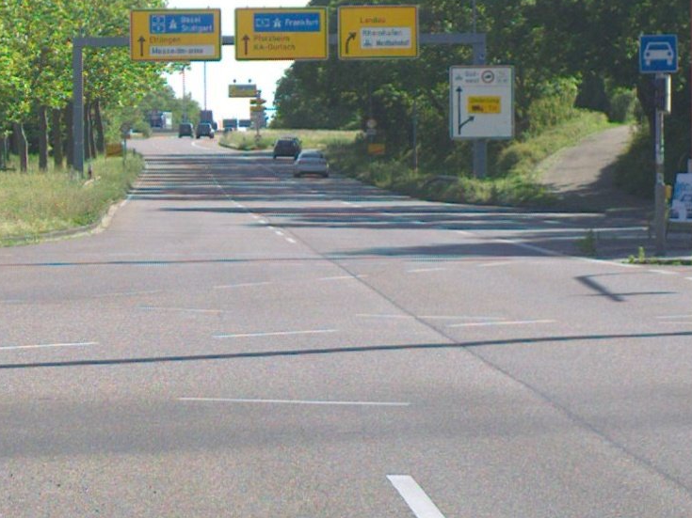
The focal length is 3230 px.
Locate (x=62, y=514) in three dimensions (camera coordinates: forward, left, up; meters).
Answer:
(13.89, 1.22, -1.10)

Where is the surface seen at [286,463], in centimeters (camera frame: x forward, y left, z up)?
(1626, 30, -103)

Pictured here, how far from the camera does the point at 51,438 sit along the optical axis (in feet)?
57.5

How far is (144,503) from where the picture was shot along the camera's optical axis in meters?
14.4

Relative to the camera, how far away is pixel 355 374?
22.6 metres

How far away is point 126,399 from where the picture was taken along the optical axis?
20.3m

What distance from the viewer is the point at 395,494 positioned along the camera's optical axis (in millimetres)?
15031

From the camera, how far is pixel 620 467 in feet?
53.5

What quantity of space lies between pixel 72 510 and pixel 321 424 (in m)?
4.62

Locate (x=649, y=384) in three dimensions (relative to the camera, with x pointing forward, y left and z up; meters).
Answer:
(21.66, -2.01, -0.83)

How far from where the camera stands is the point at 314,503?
1448cm

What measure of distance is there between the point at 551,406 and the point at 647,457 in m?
3.17

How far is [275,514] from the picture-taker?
1404cm

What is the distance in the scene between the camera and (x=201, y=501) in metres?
14.6
